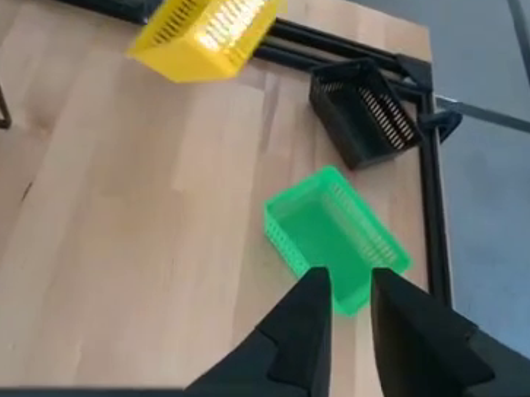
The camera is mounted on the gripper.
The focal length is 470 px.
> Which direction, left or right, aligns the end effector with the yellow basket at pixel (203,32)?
Left
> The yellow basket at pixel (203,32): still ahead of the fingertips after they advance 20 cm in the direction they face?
Yes
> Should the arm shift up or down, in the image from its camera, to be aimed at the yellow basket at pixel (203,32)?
Up
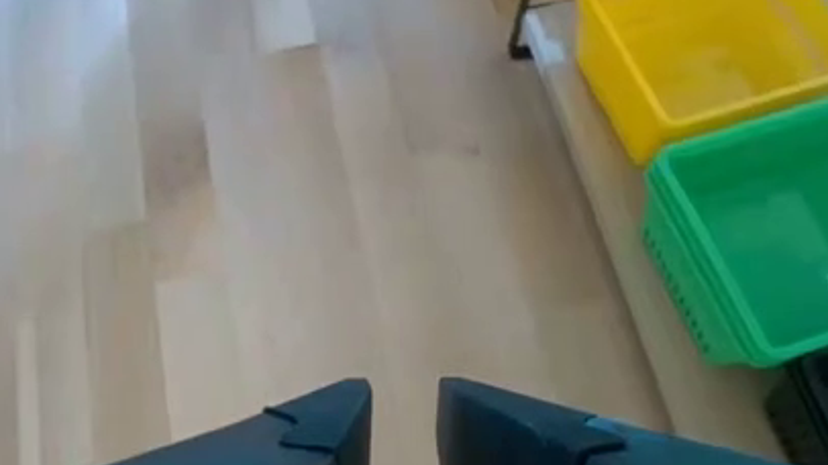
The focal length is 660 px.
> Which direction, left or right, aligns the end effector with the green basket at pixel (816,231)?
Right
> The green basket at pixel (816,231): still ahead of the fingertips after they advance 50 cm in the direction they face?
No
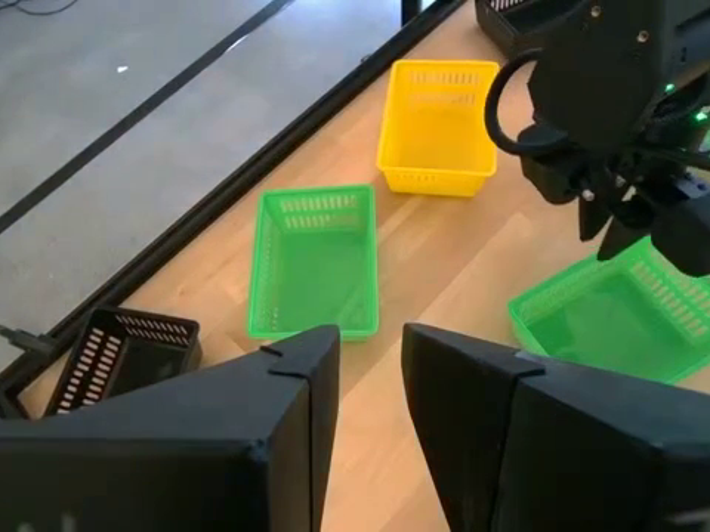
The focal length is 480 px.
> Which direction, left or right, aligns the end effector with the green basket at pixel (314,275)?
Left
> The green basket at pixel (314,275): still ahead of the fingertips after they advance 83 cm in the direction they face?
No
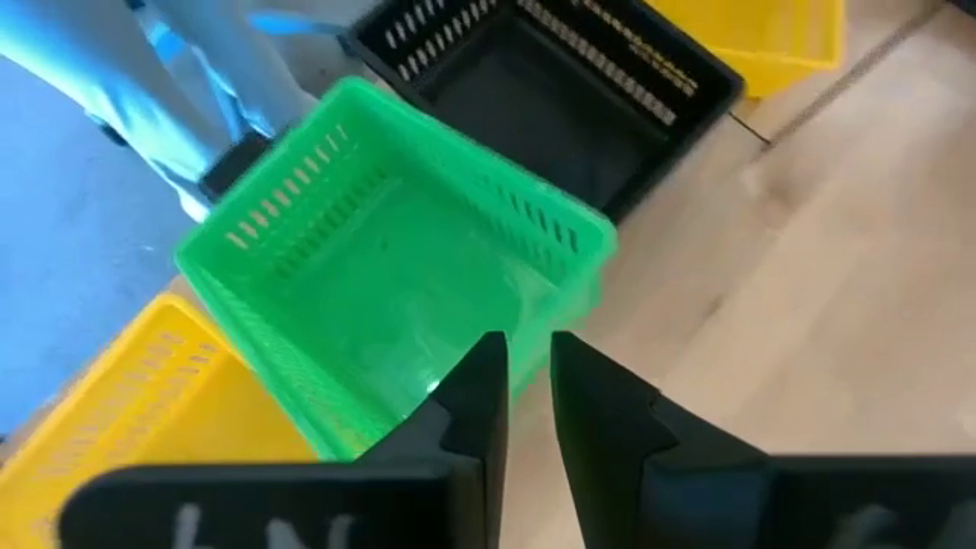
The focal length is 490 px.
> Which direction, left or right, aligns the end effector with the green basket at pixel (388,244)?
Left
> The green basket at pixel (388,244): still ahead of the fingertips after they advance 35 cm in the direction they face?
No
